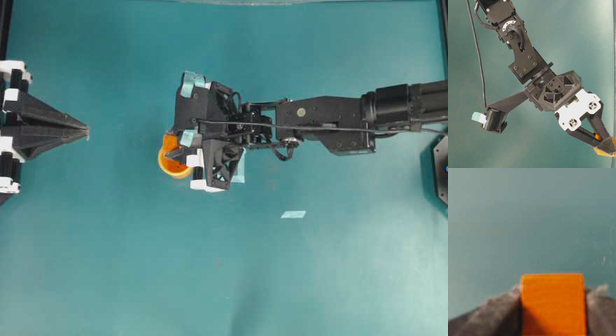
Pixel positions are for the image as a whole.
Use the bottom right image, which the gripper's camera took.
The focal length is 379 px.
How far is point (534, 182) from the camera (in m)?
0.290
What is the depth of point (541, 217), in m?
0.282
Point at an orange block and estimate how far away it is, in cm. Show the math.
Pixel: (552, 304)
Opposite edges: (522, 333), (585, 333)
Size in the image = 585 − 522 = 63 px
Real size ≈ 2.3 cm
Depth = focal length × real size ÷ size in the image = 379 × 2.3 ÷ 63 = 13.8 cm
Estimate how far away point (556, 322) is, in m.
0.138
